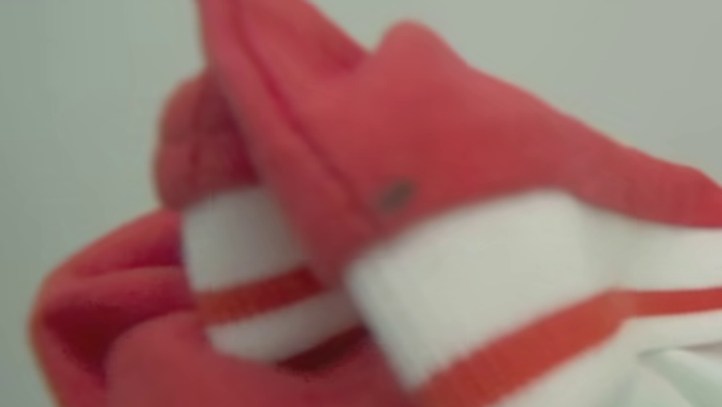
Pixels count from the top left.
The camera sees pixel <44, 192> at a depth of 66 centimetres.
distance from pixel <512, 64> to pixel <662, 135> is roughly 16 centimetres
In this image, the depth of pixel <124, 81> is roughly 63 centimetres.
The range from the camera to pixel <662, 135> is 57 centimetres.
The depth of pixel <625, 97> is 57 centimetres.
The direct distance between pixel <44, 192> and pixel <124, 81> works out to 12 centimetres.
The segment joining pixel <104, 37> and pixel <20, 123> has a length of 11 centimetres.
From the lens, pixel <20, 123> is about 65 centimetres away.
